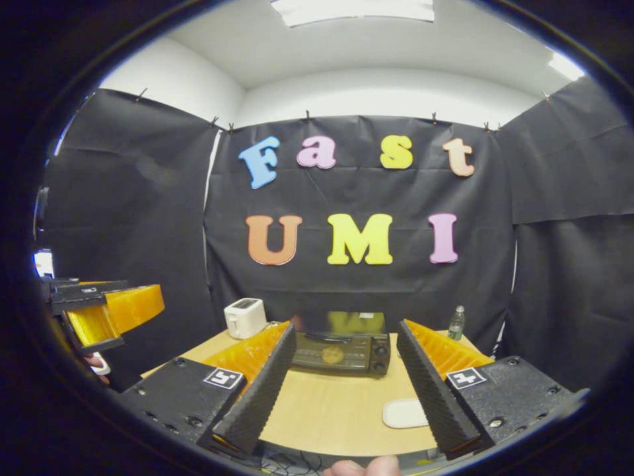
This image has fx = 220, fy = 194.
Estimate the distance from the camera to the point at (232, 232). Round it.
116 cm.
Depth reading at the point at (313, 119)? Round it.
122 cm.
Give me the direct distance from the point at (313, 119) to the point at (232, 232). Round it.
98 cm.
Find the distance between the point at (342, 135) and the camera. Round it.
120 cm.
